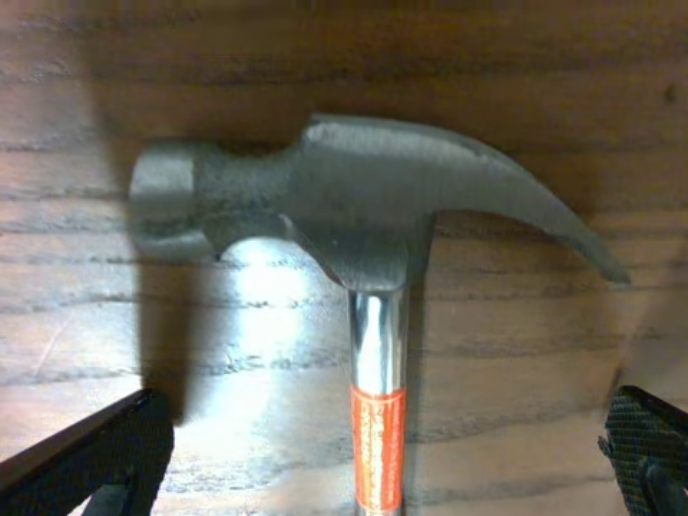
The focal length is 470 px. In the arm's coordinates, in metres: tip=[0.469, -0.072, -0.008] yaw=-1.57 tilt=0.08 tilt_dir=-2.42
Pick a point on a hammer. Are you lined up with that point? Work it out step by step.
Hammer: at (347, 194)
Spot straight below the gripper: (378, 426)
Gap right in the picture ≈ -0.004 m
Gap up in the picture ≈ 0.053 m
Picture right, in the arm's axes = (cos(yaw), sin(yaw)) = (cos(-1.57), sin(-1.57)) = (0.001, -1.000)
Picture up, in the arm's axes = (-sin(yaw), cos(yaw)) = (1.000, 0.001)
Move = gap right × picture right + gap up × picture up = -0.004 × (0.001, -1.000) + 0.053 × (1.000, 0.001) = (0.053, 0.004) m
New position = tip + move = (0.469, -0.072) + (0.053, 0.004) = (0.522, -0.068) m
Distance to move = √(0.053² + 0.004²) = 0.053 m
Lined up (within 0.02 m)? 0.053 ≥ 0.02, so no
